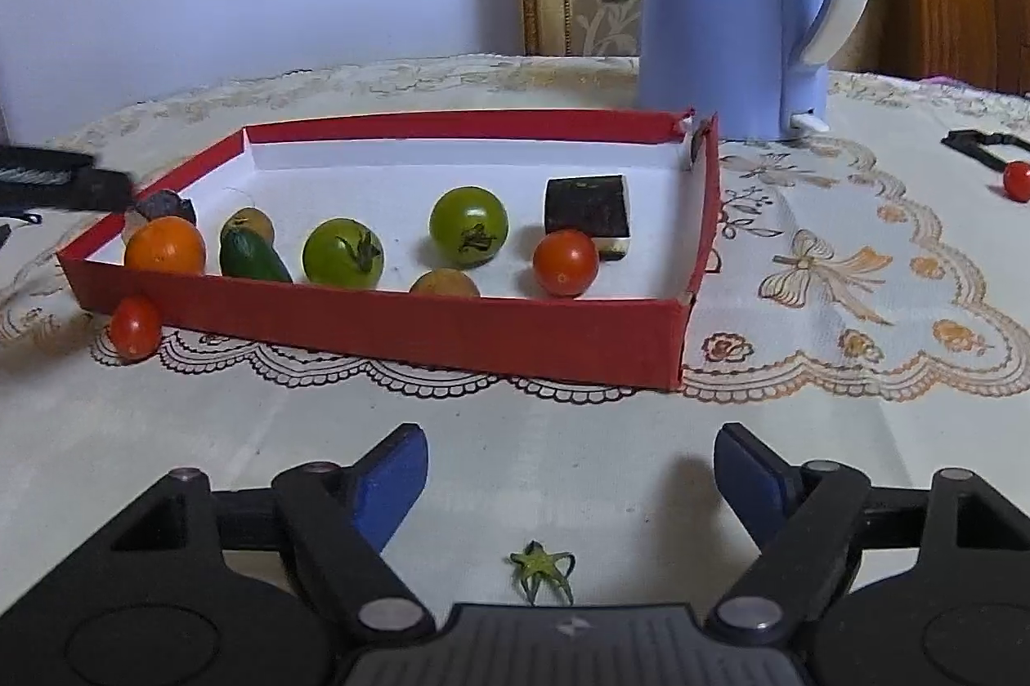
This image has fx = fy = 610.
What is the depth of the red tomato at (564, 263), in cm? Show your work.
Real size ≈ 2.6 cm
Edges: (532, 263), (598, 263)
Apparent size = 598 - 532 = 66 px
Depth = focal length · real size / apparent size = 610 · 2.6 / 66 = 24.0 cm
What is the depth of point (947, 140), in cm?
41.4
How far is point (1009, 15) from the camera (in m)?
0.83
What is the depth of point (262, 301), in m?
0.21
